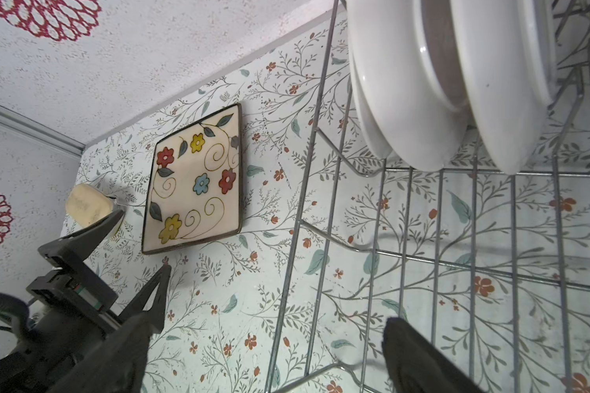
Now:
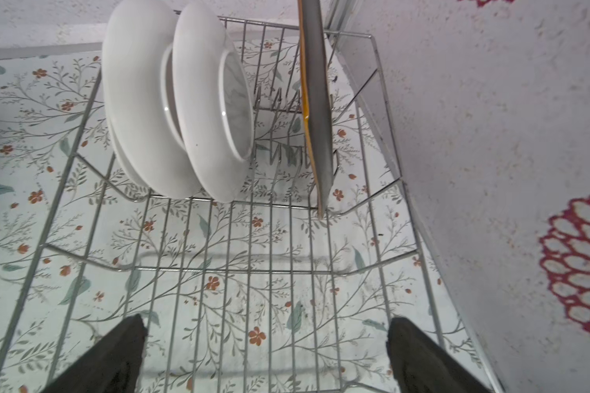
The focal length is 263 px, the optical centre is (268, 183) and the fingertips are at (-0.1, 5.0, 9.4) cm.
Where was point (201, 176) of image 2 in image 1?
[488, 132]
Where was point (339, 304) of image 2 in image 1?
out of view
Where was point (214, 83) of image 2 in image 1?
out of view
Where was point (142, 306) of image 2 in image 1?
[385, 295]
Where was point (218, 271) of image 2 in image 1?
[490, 272]
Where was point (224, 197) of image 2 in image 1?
[514, 163]
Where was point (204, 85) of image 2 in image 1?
out of view
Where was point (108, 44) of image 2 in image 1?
out of view
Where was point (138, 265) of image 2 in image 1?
[376, 248]
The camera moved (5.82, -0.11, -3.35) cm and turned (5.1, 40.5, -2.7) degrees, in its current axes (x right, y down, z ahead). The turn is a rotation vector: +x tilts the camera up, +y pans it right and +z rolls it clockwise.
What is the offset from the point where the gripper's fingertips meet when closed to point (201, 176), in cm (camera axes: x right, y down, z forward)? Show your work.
Same point in image 1: (488, 132)
Lens distortion: small
Corrected for the turn = (488, 132) rotated by (-5.1, -40.5, 2.7) degrees = (266, 170)
Parallax in x = 266 - 201 = 65 px
Pixels from centre = 266 - 268 = -2 px
Depth = (focal length * move right - pixels from centre * move ahead) / parallax = (263 * 5.82 - (-2) * (-3.35)) / 65 = (1530.66 - 6.7) / 65 = 1523.96 / 65 = 23.4 cm
Right of the camera = (x - centre x) * depth / focal length = (201 - 268) * 23.4 / 263 = -6.0 cm
Down from the camera = (y - centre y) * depth / focal length = (176 - 183) * 23.4 / 263 = -0.6 cm
From the fingertips = (right, down, depth) - fingertips = (-6.0, -0.6, 23.4) - (-0.1, 5.0, 9.4) = (-5.9, -5.6, 14.0) cm
If I closed now, would that point be between the fingertips? no
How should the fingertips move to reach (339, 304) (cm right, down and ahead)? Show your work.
Same point in image 1: out of view, so can't triangulate
Depth: about 32.6 cm
Right of the camera: about 8.9 cm
Down from the camera: about 14.1 cm
From the fingertips = (right, down, depth) - fingertips = (8.9, 14.1, 32.6) - (-0.1, 5.0, 9.4) = (9.0, 9.1, 23.2) cm
If I closed now, would that point be between the fingertips? no
